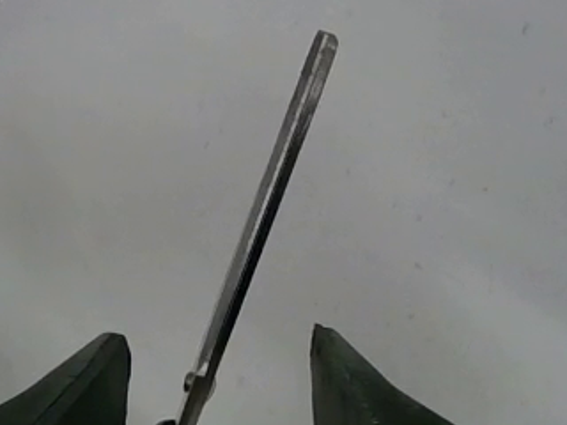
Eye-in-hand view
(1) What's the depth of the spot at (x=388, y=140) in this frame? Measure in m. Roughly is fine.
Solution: 0.31
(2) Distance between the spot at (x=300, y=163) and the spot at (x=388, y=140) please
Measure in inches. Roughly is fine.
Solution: 2
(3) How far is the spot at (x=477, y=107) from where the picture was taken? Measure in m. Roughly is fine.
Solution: 0.29
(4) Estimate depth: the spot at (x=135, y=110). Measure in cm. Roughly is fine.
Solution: 43
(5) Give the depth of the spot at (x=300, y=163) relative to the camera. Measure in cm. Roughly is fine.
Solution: 34
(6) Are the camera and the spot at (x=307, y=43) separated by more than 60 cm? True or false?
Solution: False
